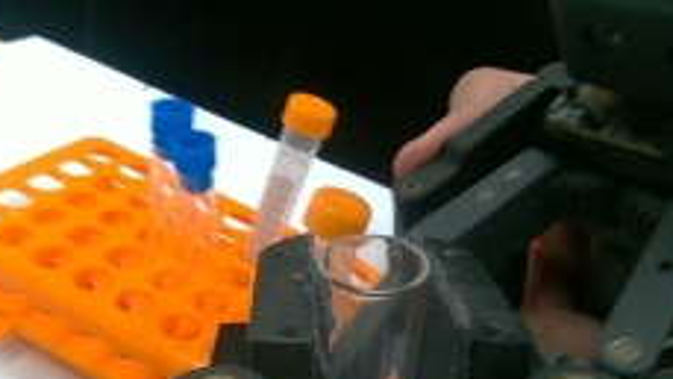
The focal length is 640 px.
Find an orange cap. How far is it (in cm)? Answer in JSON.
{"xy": [336, 213], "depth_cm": 20.5}
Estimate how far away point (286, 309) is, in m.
0.083
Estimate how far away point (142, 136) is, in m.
0.480
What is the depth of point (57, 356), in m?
0.296
